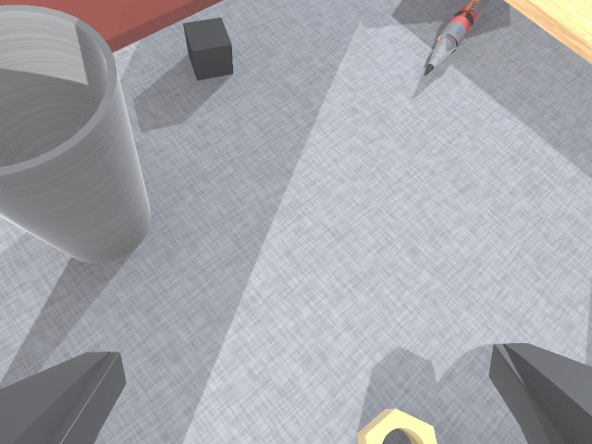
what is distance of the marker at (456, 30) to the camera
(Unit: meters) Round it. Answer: 0.31 m.
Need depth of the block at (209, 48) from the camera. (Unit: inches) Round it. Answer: 10 in.
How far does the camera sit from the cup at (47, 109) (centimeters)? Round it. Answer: 19 cm.
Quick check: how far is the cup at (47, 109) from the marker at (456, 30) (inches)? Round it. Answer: 11 in.
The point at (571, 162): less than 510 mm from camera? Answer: Yes.
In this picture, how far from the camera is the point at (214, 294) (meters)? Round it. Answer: 0.22 m.
